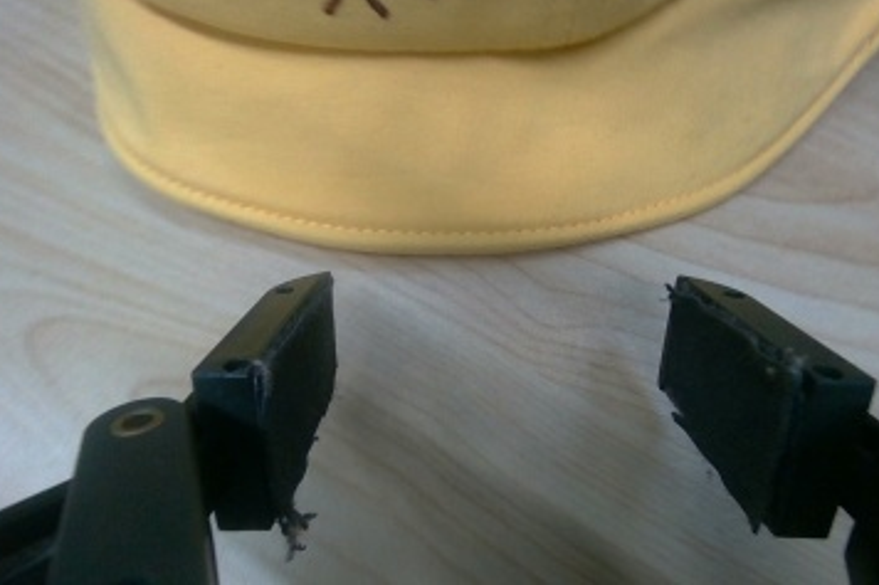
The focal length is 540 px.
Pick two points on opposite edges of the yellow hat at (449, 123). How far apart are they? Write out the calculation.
True size ≈ 17.5 cm
Endpoints: (102, 123), (811, 123)
Apparent size = 811 - 102 = 709 px
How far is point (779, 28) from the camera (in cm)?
12.3
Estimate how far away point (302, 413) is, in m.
0.078
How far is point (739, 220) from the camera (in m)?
0.128
